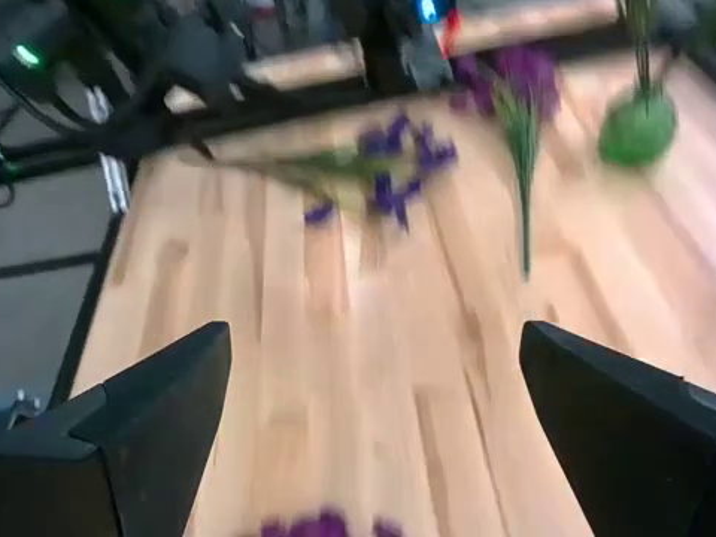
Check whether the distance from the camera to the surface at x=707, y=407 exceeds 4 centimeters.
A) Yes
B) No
A
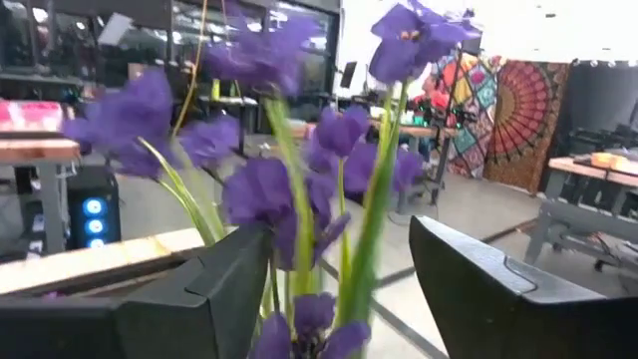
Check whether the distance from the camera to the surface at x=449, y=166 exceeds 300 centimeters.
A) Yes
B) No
A
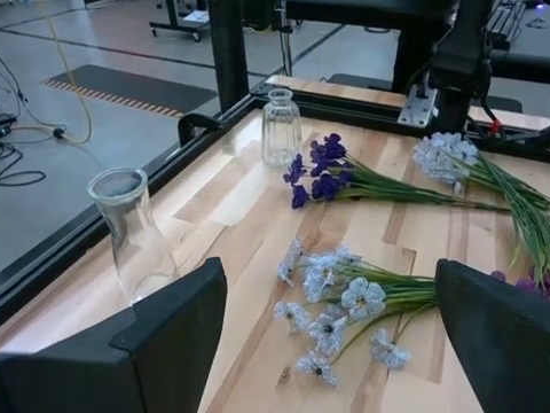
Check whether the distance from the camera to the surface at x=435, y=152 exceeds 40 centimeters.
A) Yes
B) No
A
